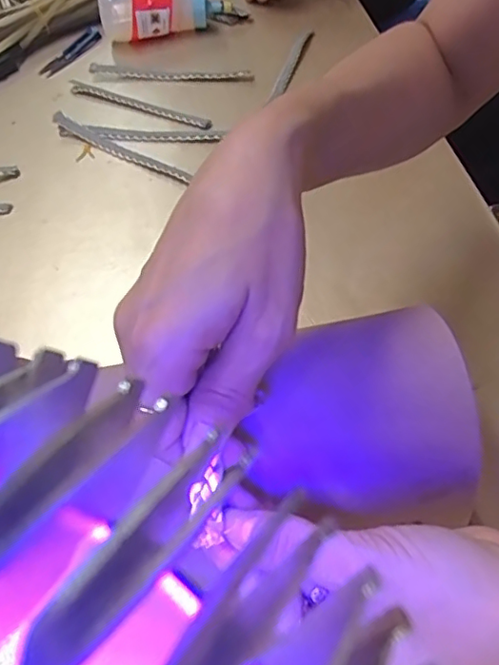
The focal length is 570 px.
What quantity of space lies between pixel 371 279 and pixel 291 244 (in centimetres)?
23.5

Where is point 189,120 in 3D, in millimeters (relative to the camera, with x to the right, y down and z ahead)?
(-60, -216, 566)

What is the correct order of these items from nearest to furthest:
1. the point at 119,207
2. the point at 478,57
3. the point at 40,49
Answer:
the point at 478,57 → the point at 119,207 → the point at 40,49

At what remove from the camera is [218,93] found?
58.5 cm

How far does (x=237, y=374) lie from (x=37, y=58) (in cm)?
64.2

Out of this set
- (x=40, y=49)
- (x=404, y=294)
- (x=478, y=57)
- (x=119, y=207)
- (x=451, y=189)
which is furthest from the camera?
(x=40, y=49)

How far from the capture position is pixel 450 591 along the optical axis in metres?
0.181

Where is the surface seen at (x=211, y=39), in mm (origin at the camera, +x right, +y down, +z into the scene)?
(-46, -356, 671)

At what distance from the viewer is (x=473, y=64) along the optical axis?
0.314 meters

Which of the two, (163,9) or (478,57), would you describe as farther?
(163,9)

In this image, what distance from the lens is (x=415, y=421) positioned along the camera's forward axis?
258 mm

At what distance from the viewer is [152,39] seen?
671mm

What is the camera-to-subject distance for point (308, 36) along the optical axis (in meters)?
0.631

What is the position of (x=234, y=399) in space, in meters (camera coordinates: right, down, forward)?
(-0.005, 0.024, 0.207)

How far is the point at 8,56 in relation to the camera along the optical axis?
0.660 meters

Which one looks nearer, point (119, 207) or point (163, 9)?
point (119, 207)

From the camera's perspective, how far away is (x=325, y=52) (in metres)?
0.625

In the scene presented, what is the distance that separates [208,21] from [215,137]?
22.8 cm

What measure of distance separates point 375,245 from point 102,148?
0.294 metres

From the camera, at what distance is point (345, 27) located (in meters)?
0.641

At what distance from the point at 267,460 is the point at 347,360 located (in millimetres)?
58

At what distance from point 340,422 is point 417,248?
23.1cm

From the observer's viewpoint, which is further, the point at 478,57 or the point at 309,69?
the point at 309,69
